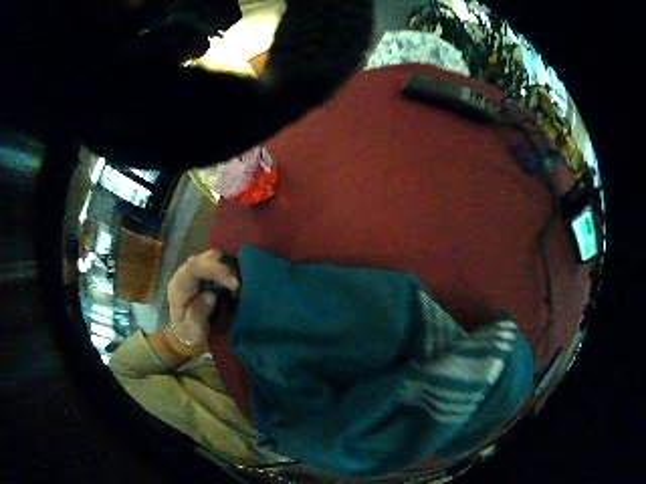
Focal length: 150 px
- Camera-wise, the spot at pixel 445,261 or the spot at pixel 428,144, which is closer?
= spot at pixel 445,261
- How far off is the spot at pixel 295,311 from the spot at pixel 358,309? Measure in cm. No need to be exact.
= 5
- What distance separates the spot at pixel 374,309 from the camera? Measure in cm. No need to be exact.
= 9
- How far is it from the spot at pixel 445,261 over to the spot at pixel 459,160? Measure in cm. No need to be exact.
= 11
